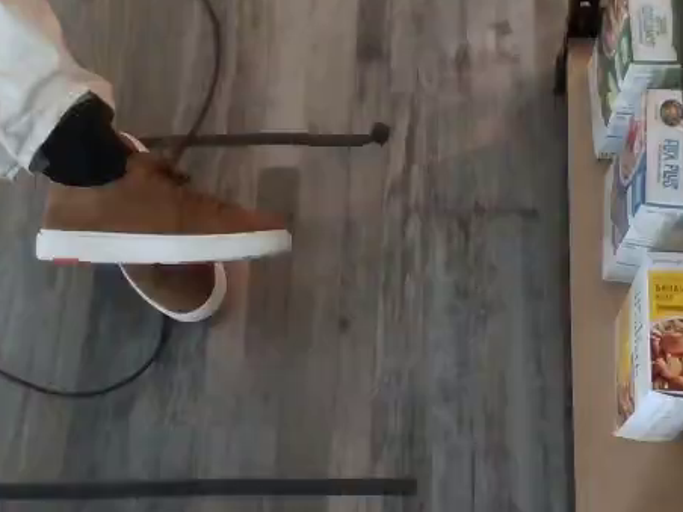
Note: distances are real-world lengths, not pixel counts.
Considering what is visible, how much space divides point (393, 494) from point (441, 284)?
26.0 cm

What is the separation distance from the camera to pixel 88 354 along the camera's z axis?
3.753ft

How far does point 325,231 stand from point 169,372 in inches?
10.26

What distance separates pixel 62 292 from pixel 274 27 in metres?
0.465

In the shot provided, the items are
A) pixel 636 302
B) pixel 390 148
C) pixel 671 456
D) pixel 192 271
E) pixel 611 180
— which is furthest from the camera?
pixel 390 148

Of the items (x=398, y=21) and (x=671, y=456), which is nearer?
(x=671, y=456)

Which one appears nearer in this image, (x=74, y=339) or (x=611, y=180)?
(x=611, y=180)

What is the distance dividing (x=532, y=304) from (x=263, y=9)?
573 mm

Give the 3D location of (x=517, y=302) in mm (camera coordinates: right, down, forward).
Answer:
(213, 57, 1095)

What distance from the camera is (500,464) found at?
102.7 centimetres

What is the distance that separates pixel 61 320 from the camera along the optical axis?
1.164 m

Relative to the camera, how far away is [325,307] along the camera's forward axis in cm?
112.5

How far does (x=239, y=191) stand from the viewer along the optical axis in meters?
1.203

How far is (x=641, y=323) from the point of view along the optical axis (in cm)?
82.8

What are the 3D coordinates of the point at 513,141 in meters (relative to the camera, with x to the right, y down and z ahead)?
(0.222, -0.149, 1.177)

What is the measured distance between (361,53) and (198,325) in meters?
0.436

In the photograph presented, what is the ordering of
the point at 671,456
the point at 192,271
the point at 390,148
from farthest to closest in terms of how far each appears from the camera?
the point at 390,148, the point at 192,271, the point at 671,456

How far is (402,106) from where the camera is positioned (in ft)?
3.996

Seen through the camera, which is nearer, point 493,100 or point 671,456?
point 671,456

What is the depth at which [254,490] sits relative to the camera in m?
1.056

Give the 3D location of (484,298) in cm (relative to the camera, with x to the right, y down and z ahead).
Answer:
(17.4, 5.1, 110.2)

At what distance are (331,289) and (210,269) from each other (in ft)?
0.493

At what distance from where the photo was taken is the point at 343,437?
1.062 meters
